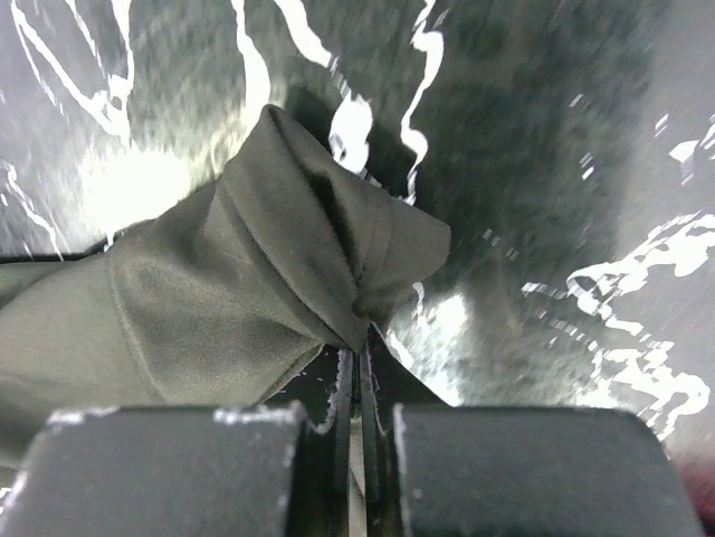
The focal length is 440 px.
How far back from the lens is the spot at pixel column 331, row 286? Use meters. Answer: 0.118 meters
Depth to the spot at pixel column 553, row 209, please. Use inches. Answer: 4.8 inches
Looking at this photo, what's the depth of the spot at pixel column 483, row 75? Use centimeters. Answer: 10.8 centimeters
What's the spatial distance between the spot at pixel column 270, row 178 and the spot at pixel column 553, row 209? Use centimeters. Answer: 7.8 centimeters
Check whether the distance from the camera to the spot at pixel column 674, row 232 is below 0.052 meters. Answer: no
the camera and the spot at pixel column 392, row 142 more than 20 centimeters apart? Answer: no
